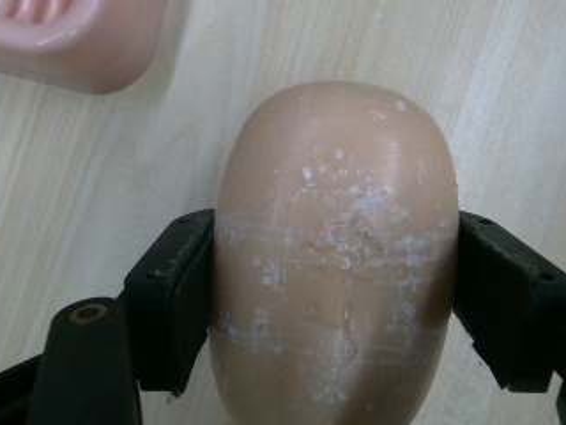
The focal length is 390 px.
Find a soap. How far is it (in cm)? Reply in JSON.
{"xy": [338, 213], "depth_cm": 7.3}
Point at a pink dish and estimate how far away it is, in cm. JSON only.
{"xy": [78, 45], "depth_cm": 10.5}
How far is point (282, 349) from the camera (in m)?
0.075
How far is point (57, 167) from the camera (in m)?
0.135
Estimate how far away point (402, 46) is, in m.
0.134
